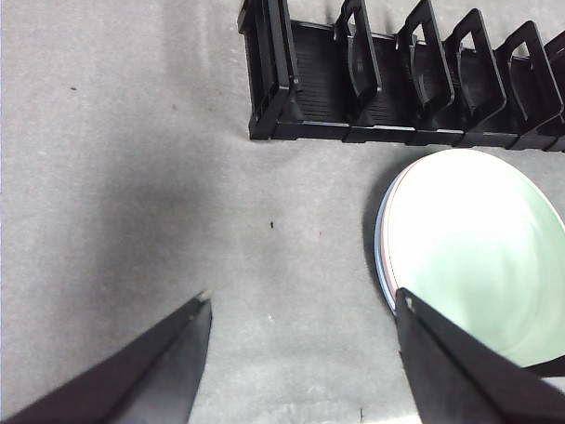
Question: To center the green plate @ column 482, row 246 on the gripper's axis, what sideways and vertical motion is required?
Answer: 172 millimetres right, 114 millimetres down

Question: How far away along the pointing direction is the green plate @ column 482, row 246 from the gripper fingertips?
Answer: 264 millimetres

